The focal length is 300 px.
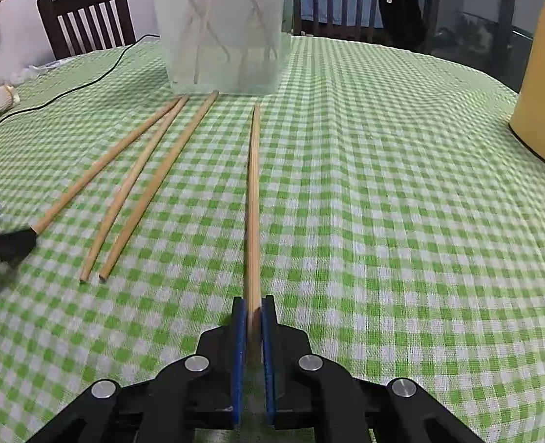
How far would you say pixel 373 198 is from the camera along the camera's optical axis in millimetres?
188

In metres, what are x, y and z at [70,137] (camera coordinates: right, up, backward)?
(-0.210, 0.090, -0.255)

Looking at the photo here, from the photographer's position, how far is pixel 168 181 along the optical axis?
196 millimetres

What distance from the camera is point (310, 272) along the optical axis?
0.481 ft

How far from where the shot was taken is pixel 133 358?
0.111m

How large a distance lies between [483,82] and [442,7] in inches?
67.30

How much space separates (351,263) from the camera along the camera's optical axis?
0.495 ft

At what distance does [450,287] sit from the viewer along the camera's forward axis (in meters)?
0.139

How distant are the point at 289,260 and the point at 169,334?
0.069 meters

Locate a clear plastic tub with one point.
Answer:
[224, 21]

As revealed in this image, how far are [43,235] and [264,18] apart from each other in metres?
0.268

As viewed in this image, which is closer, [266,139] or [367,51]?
[266,139]

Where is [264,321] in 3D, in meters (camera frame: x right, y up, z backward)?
(-0.002, -0.035, -0.101)

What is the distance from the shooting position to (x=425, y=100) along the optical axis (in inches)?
12.59

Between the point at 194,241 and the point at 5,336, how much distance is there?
4.98 inches

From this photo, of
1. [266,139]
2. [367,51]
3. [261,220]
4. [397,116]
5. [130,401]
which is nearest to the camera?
[130,401]

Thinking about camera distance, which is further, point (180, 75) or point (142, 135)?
point (180, 75)

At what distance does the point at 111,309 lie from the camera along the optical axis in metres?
0.127
